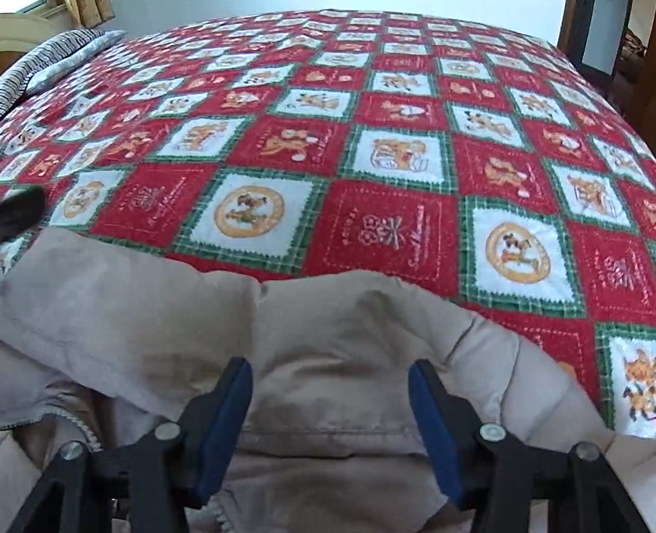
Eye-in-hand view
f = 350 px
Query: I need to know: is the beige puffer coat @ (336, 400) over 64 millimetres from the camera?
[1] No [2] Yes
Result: 2
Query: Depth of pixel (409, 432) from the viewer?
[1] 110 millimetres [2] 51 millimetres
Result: 1
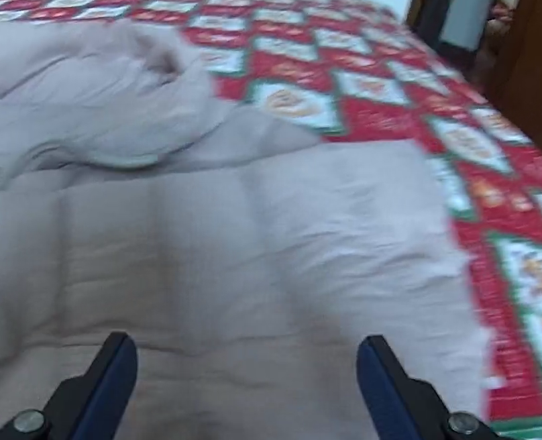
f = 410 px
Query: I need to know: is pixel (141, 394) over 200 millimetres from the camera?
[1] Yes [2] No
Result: 2
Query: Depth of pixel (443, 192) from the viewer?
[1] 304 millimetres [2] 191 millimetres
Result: 1
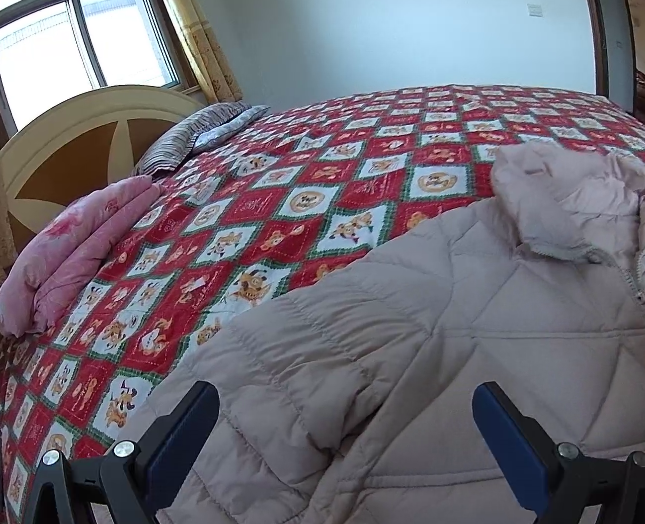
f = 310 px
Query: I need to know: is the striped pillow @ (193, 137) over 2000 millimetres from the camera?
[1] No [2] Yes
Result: 1
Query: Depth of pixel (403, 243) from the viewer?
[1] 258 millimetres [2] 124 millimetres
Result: 1
